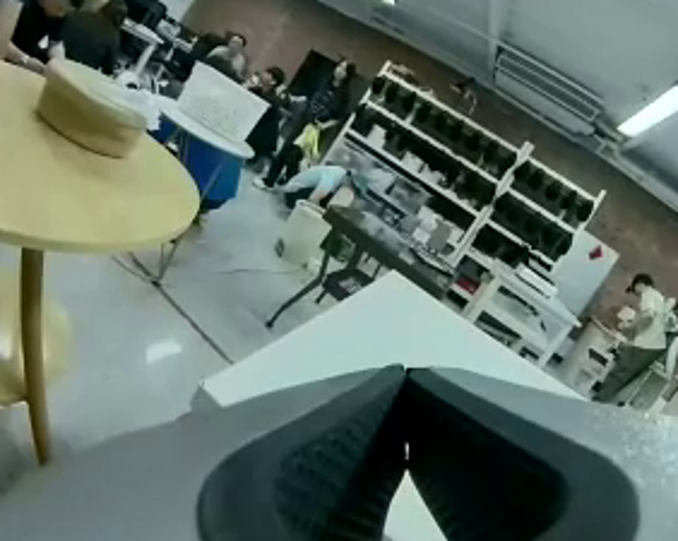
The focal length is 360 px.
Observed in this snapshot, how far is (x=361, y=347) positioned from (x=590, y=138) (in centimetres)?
452.5

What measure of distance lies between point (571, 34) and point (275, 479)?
12.255 ft

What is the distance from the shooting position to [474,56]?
3736 mm

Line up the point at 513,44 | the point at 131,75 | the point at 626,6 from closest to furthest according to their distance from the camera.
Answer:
the point at 626,6 < the point at 131,75 < the point at 513,44

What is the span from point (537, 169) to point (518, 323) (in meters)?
2.184

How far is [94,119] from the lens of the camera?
504mm

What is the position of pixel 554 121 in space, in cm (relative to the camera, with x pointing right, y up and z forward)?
(262.3, 176.1, 367.5)

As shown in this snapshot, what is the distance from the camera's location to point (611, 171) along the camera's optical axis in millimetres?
3534

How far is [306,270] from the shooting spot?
8.326 feet

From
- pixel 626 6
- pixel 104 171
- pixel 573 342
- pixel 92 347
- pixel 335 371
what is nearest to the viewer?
pixel 335 371

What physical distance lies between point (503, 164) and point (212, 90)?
10.537 feet

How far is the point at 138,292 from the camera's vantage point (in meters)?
1.460

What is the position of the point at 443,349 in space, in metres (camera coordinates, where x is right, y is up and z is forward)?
(0.166, -0.133, 0.579)

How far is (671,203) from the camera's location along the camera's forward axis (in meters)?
3.230

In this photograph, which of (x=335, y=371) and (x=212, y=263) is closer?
(x=335, y=371)

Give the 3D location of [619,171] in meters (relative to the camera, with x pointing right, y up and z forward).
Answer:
(3.395, 1.080, 3.502)

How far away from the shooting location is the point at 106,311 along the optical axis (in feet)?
4.218

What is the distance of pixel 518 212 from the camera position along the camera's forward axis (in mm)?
3559

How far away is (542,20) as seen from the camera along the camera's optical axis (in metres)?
2.465

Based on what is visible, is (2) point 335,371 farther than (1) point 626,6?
No

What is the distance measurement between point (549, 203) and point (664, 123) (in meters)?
1.439

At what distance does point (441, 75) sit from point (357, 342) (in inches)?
173.59
